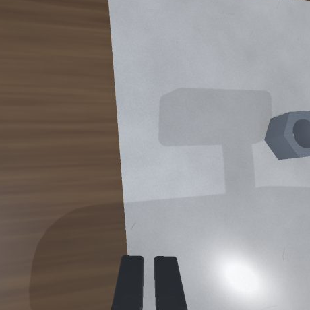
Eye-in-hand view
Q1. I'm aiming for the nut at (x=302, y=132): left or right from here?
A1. Right.

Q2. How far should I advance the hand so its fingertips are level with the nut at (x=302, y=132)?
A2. Around 5 centimeters.

